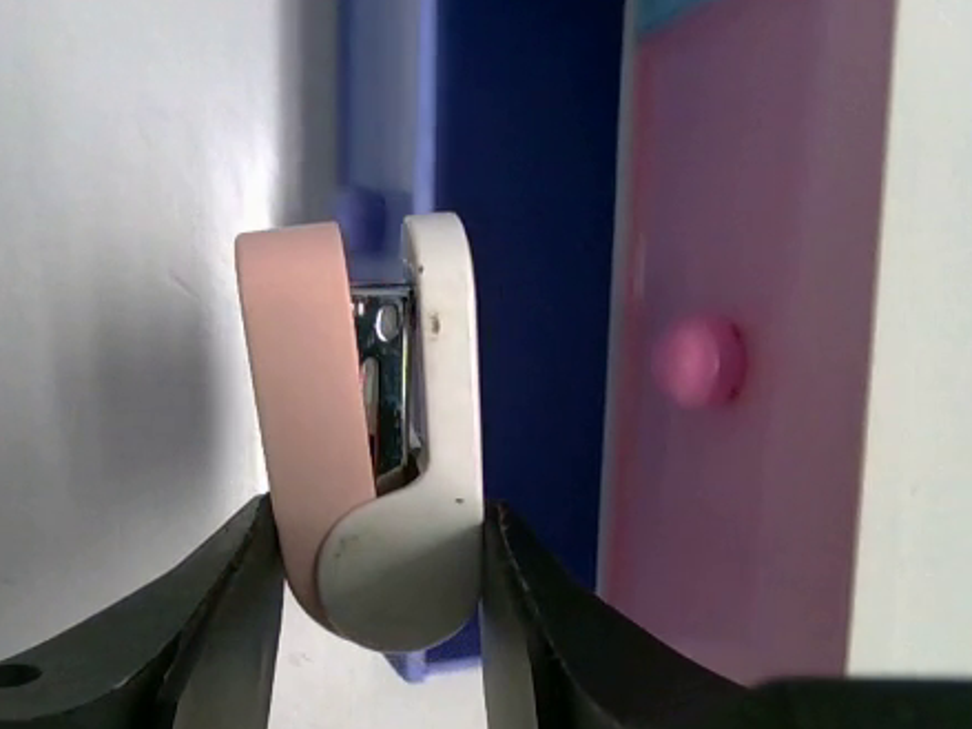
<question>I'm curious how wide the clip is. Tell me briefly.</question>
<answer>That'd be about 0.031 m.</answer>
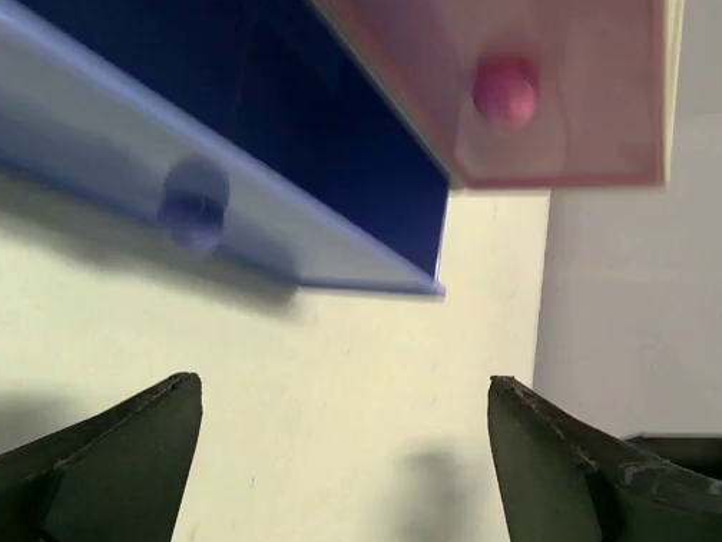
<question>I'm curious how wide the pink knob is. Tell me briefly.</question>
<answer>That'd be about 0.018 m.</answer>
